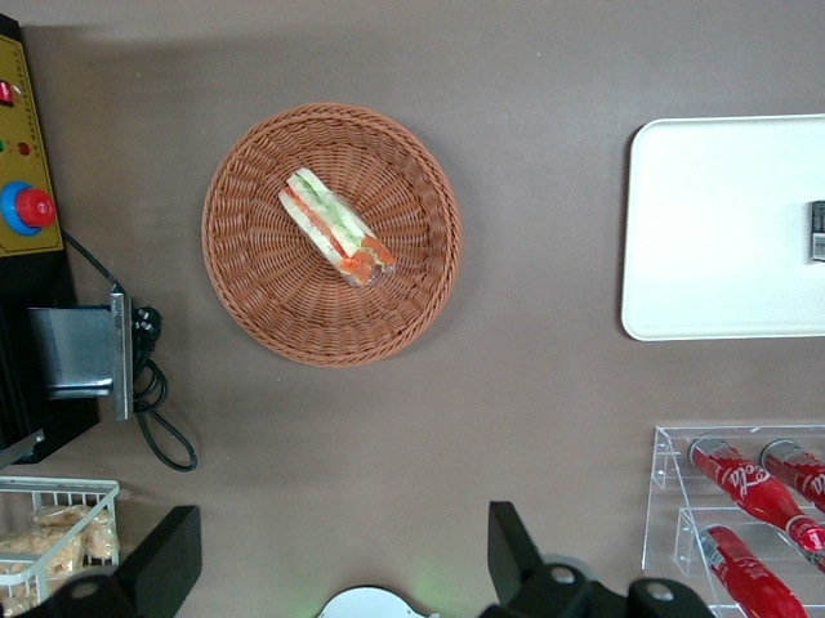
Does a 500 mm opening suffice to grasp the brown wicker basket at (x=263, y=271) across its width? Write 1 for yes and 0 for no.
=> 1
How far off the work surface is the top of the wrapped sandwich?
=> 120 mm
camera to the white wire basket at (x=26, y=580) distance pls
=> 532 mm
